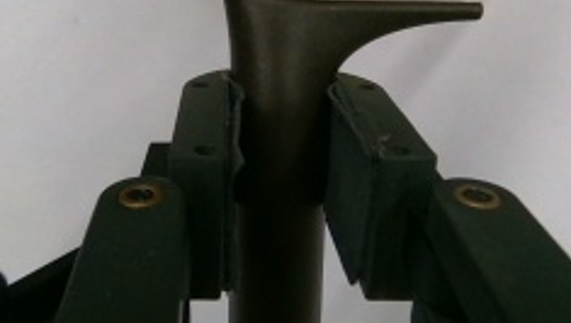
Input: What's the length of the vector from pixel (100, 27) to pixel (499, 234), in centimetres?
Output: 19.5 centimetres
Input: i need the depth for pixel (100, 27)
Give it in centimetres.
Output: 21.9 centimetres
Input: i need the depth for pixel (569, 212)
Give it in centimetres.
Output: 19.2 centimetres
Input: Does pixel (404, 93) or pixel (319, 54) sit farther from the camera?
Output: Pixel (404, 93)
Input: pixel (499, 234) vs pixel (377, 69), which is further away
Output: Pixel (377, 69)
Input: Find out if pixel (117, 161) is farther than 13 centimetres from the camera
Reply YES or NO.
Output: YES
